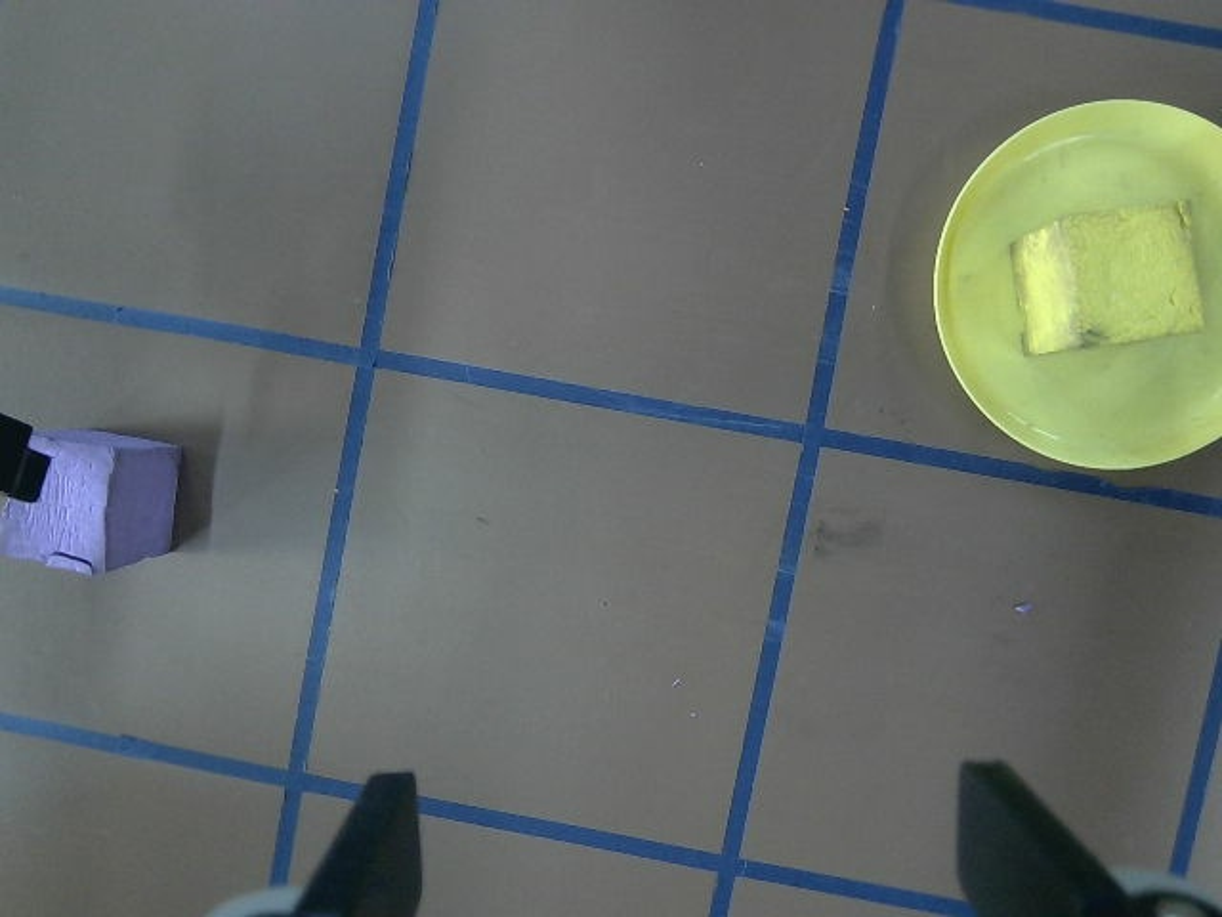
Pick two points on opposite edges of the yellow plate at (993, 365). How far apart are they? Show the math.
Physical size ≈ 18.4 cm
Opposite edges: (1077, 106), (1077, 467)
Size in pixels = 467 − 106 = 361 px
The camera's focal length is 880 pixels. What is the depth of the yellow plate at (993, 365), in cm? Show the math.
Depth = focal length × physical size ÷ size in pixels = 880 × 18.4 ÷ 361 = 44.9 cm
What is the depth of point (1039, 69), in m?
0.46
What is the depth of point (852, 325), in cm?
47.1
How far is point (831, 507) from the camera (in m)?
0.47
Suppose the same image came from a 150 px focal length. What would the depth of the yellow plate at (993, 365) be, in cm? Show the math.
Depth = focal length × physical size ÷ size in pixels = 150 × 18.4 ÷ 361 = 7.6 cm
